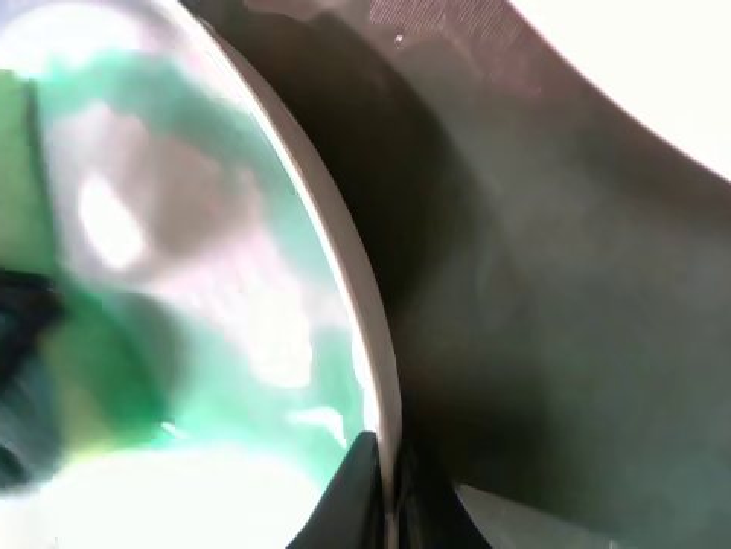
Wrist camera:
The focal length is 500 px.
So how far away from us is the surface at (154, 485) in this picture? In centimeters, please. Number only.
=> 15.3
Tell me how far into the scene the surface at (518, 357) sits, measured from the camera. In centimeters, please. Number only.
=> 8.8
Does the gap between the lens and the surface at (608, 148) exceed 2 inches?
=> Yes
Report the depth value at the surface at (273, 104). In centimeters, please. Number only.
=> 9.9
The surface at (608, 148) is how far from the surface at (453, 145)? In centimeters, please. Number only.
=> 2.5
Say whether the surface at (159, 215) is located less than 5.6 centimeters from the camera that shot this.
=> No
